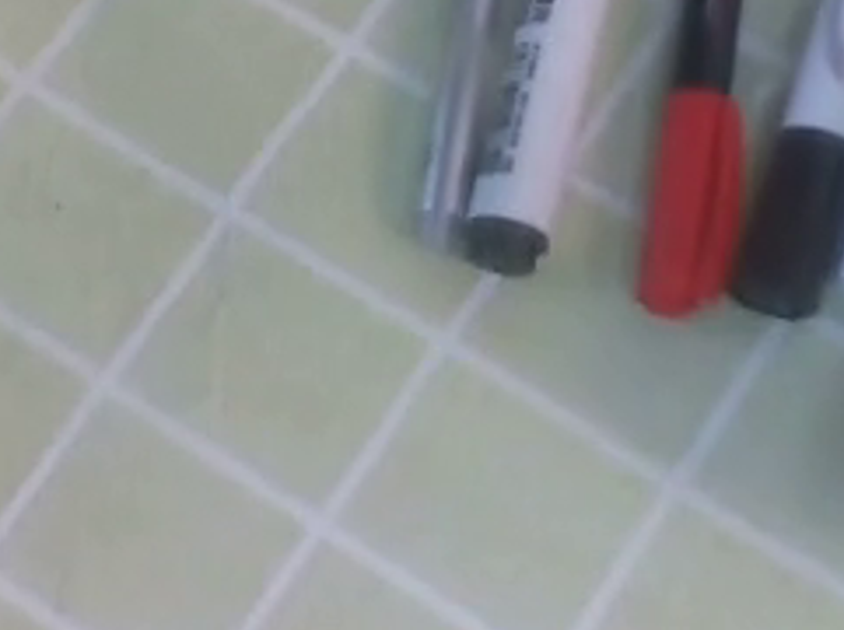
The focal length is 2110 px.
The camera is 36.4 centimetres above the tabletop.
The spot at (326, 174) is 0.0 centimetres above the tabletop.
